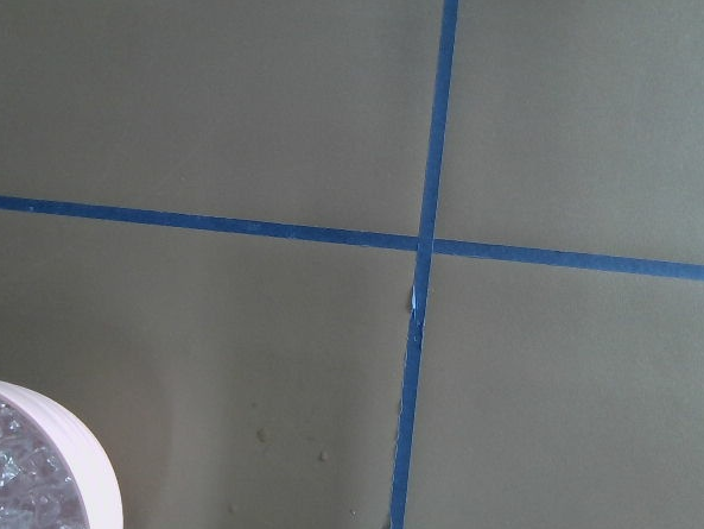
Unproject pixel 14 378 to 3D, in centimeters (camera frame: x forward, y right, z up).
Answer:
(39.6, -24.4, -8.3)

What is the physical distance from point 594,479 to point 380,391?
0.15 metres

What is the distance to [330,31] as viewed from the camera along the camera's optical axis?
0.40m

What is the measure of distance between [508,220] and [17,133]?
1.209 feet

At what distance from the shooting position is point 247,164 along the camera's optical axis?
1.297ft

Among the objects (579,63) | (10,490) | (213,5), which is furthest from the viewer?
(213,5)

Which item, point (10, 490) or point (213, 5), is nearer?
point (10, 490)

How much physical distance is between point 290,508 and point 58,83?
1.159 feet

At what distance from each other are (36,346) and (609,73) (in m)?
0.45

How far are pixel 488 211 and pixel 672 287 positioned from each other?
130mm

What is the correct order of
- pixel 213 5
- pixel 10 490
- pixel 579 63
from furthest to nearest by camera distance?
pixel 213 5
pixel 579 63
pixel 10 490

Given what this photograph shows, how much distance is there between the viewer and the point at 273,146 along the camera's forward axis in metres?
0.40

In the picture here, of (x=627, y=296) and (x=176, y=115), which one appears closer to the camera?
(x=627, y=296)

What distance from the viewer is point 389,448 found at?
37.0 centimetres

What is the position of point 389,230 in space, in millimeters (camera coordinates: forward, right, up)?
(383, 26, 24)

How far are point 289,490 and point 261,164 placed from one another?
22.7 cm

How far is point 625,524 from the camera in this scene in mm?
354

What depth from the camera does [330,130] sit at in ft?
1.29

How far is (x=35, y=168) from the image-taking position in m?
0.41

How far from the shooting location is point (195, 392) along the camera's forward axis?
38.4 cm

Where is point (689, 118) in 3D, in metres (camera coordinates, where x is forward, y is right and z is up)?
(0.372, 0.229, 0.099)

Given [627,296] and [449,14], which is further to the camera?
[449,14]

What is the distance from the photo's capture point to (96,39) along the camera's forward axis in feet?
1.36
